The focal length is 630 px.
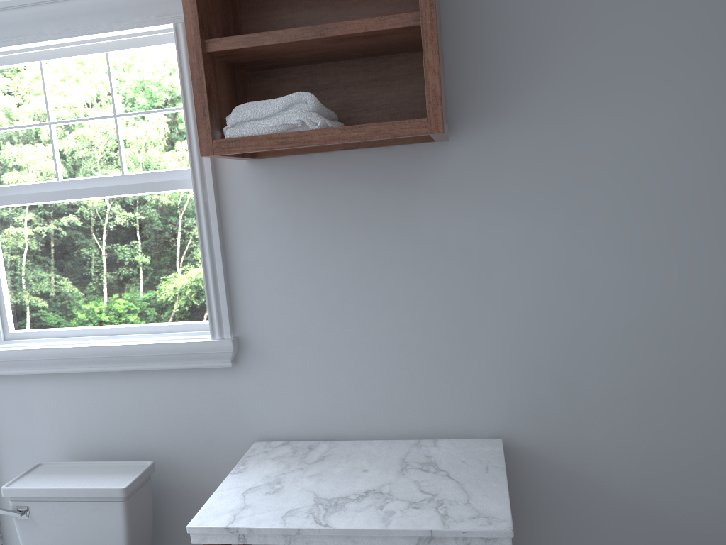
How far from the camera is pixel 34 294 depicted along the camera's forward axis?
13115mm

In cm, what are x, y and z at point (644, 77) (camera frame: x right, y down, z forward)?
(80, -56, 179)

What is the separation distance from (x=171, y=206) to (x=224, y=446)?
12.5 meters

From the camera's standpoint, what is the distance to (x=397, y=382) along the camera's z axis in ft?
6.72

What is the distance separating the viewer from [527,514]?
2.04m

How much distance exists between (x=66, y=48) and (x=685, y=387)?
2.29 meters

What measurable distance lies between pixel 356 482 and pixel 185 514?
82 cm

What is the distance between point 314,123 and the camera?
5.37ft

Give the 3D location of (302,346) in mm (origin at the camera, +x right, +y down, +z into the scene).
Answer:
(-201, 246, 2085)

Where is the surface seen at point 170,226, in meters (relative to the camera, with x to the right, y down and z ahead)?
(-4.24, -1.01, 13.85)

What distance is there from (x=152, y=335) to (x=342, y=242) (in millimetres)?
764

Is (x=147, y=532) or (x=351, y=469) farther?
(x=147, y=532)

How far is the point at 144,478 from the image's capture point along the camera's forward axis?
6.81 feet

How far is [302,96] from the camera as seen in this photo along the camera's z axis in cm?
164

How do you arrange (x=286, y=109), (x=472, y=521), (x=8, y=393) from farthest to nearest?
(x=8, y=393) > (x=286, y=109) > (x=472, y=521)

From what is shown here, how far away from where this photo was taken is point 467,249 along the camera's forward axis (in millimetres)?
1949

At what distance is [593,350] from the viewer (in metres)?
1.93

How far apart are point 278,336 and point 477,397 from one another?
68 cm

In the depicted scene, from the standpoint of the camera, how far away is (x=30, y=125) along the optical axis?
7.25 ft

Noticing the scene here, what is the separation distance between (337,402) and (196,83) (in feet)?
3.57

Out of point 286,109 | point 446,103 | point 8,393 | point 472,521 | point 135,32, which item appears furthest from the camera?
point 8,393

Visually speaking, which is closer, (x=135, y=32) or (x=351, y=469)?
(x=351, y=469)

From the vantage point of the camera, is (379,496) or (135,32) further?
(135,32)
